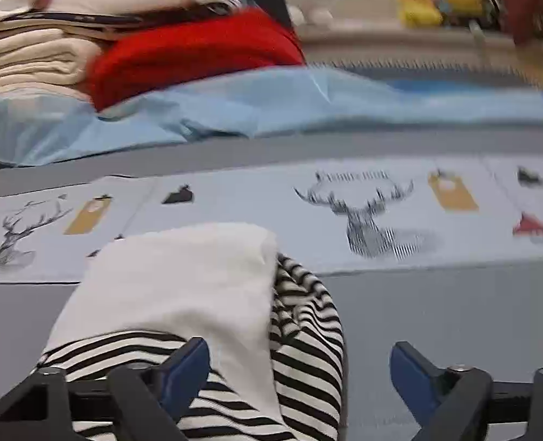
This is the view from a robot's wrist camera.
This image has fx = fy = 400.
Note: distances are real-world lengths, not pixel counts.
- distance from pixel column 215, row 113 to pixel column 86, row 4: 57cm
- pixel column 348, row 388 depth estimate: 34cm
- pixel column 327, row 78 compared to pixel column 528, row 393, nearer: pixel column 528, row 393
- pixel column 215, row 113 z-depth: 92cm
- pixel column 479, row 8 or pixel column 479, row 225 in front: pixel column 479, row 225
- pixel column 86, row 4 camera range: 97cm
